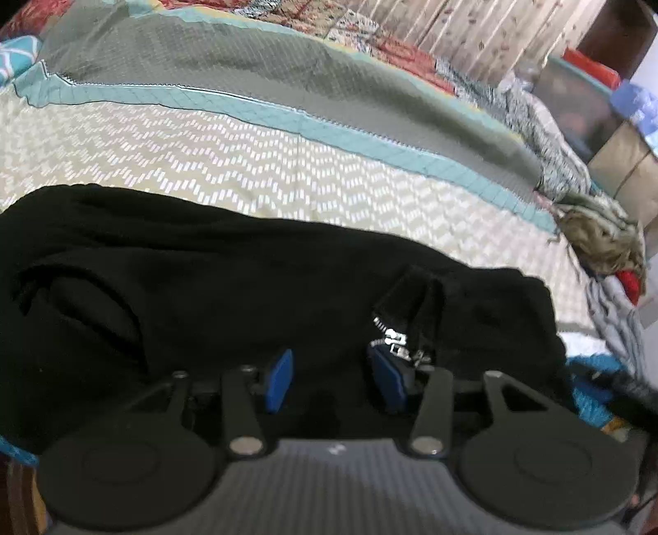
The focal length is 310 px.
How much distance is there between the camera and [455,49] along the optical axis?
99.4 centimetres

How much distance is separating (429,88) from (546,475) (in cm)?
74.9

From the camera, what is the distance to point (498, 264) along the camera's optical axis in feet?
1.275

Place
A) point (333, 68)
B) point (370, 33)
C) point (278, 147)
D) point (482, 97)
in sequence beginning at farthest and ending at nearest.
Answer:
point (482, 97)
point (370, 33)
point (333, 68)
point (278, 147)

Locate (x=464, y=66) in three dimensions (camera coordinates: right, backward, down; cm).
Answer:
(59.2, -106.5, -100.1)

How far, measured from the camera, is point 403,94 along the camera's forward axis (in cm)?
54.5

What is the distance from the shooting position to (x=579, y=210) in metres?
0.545

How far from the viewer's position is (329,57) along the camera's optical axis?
1.608 feet

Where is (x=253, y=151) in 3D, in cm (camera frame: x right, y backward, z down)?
(-10.3, -33.9, -15.9)

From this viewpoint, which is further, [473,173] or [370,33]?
[370,33]

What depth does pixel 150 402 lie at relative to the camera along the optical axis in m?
0.074

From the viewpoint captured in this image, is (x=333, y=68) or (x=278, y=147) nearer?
(x=278, y=147)

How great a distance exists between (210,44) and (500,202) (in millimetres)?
662

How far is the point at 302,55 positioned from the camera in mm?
481

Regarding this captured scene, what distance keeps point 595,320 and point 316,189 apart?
543 mm

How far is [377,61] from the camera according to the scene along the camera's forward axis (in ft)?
1.790

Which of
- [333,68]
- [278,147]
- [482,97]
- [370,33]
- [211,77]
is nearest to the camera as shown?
[278,147]

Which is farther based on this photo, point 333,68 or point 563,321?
point 333,68

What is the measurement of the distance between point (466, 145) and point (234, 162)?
0.551 metres

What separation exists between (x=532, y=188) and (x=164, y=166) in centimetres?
84.6

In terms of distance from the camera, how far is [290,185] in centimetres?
32.3

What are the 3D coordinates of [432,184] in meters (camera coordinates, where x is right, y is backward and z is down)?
(0.152, -0.455, -0.156)

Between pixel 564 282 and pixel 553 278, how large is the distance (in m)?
0.045
